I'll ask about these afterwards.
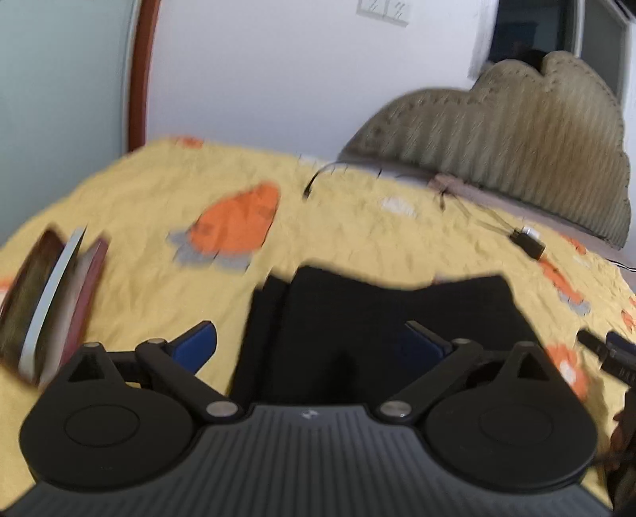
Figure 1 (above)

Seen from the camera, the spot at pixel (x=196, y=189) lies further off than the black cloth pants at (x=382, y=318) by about 181mm.
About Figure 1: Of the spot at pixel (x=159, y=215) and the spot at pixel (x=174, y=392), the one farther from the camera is the spot at pixel (x=159, y=215).
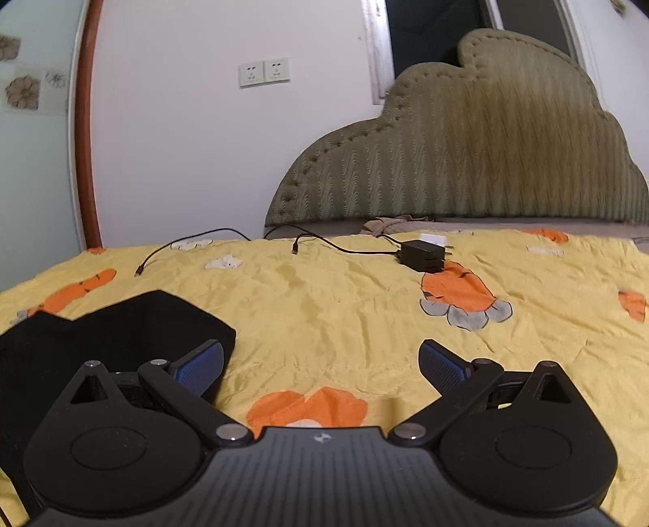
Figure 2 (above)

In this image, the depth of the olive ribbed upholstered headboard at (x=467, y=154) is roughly 918mm.
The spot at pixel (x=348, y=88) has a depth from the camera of 906mm.
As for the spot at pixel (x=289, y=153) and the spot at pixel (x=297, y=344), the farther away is the spot at pixel (x=289, y=153).
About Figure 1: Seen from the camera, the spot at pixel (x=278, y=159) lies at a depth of 593mm.
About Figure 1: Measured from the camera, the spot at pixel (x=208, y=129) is 945mm away.
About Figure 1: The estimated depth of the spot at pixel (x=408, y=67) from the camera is 833mm.
